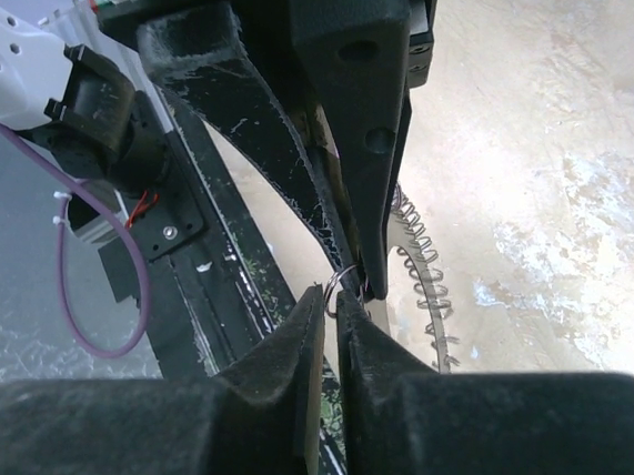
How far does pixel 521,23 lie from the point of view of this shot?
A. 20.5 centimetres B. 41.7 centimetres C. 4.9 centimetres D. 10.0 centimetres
B
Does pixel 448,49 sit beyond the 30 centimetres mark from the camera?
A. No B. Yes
B
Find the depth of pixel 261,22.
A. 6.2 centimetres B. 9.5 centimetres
B
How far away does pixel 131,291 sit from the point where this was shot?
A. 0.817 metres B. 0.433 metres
B
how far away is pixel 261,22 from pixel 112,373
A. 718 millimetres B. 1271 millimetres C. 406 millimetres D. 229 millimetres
C
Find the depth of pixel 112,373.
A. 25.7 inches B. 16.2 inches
B
